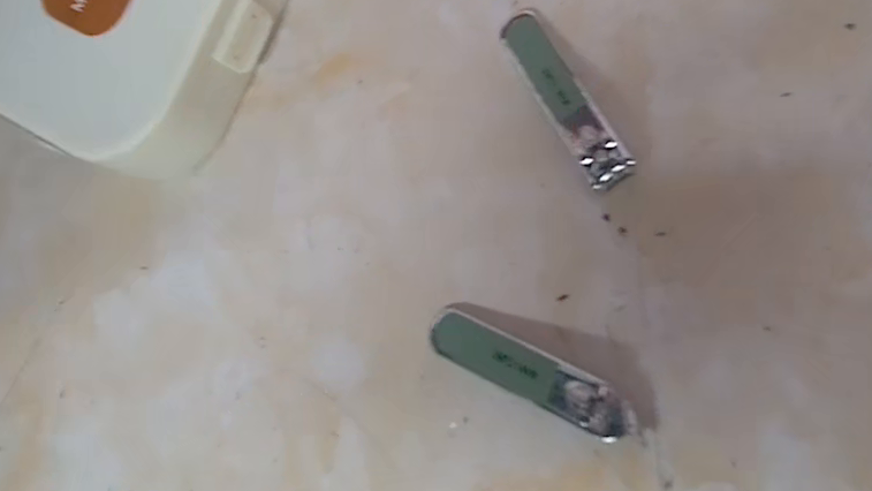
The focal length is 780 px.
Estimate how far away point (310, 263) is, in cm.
23.8
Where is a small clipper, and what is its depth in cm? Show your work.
Position in the image: (581, 126)
Edges: (510, 19), (619, 181)
Size in pixels = √((619 − 510)² + (181 − 19)²) = 195 px
Actual size ≈ 5.7 cm
Distance from the camera = focal length × actual size ÷ size in pixels = 780 × 5.7 ÷ 195 = 22.8 cm
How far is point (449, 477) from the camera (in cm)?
20.6
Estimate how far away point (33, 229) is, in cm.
27.8
